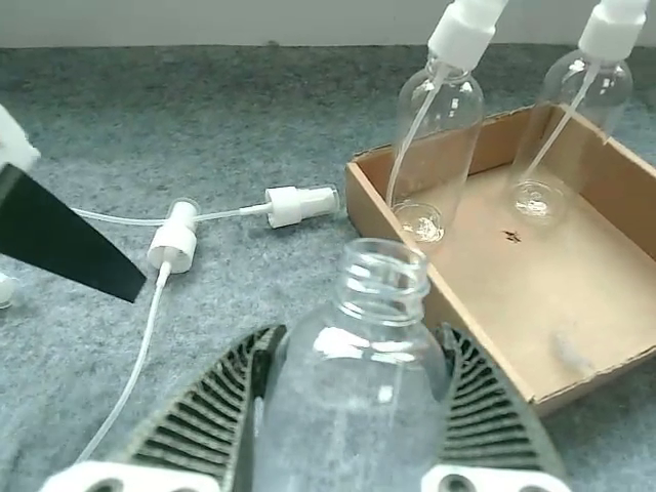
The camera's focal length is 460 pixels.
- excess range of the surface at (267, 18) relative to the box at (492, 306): 0.165 meters
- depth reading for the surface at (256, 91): 0.377 meters
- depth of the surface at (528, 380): 0.219 meters
